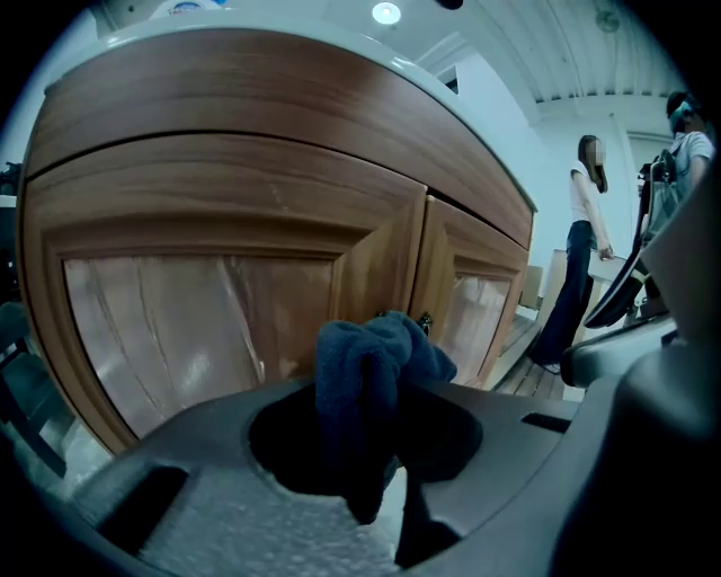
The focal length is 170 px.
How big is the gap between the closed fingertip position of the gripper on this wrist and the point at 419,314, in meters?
0.048

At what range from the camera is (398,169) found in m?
0.082

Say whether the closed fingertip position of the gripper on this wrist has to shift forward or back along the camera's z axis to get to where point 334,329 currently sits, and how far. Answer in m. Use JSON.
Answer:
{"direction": "back", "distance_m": 0.026}

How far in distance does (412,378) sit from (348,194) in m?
0.101

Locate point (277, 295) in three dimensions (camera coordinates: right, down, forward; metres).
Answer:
(-0.041, 0.005, 0.079)

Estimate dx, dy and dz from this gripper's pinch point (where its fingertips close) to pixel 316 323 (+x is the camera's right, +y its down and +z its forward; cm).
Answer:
(-3.3, -3.2, -1.8)

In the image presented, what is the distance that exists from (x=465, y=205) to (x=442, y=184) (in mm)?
33

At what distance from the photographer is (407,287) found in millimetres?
105

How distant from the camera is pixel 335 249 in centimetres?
8.3

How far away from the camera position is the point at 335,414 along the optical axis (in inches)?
2.70

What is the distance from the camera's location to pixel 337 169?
0.069m

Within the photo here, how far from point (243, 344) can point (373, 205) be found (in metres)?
0.099

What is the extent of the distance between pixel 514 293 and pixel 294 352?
0.324m

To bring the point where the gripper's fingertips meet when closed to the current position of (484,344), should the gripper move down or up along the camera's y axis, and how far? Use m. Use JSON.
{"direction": "down", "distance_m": 0.040}

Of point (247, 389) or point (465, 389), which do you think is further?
point (247, 389)

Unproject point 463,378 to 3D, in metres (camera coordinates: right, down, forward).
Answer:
(0.161, 0.145, 0.223)

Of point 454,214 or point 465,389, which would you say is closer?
point 465,389

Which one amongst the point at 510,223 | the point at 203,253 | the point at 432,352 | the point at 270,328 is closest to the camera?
the point at 203,253

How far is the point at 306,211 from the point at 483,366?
0.359m

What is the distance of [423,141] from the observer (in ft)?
0.274

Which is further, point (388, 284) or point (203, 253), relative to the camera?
point (388, 284)

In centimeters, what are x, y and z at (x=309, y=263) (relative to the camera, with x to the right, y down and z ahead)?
(-2.5, -1.1, 8.2)

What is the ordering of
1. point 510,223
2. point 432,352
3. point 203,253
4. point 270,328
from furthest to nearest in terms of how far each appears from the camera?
point 510,223 > point 432,352 > point 270,328 > point 203,253

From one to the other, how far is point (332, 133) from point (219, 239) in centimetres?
7.0

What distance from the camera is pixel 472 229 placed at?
0.123 metres

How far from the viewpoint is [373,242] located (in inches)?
3.43

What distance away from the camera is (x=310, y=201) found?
0.223ft
